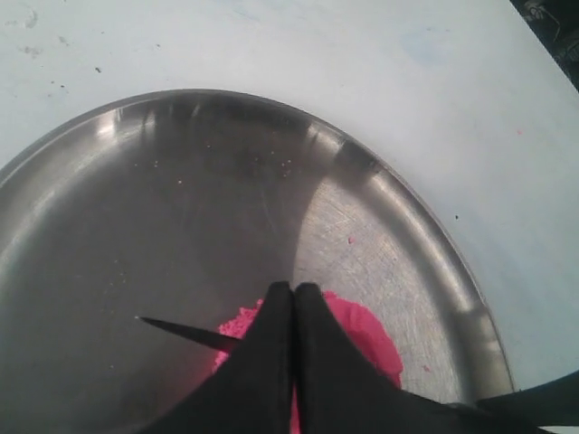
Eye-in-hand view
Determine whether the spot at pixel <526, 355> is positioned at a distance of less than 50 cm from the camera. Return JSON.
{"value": true}
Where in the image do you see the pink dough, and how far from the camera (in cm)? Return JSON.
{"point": [367, 335], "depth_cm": 17.0}
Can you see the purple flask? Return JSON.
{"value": false}
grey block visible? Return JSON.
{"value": false}
